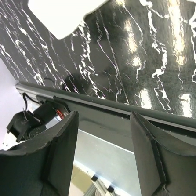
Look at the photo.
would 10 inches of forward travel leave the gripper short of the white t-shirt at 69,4 no
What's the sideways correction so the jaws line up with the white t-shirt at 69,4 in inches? left: 1.9
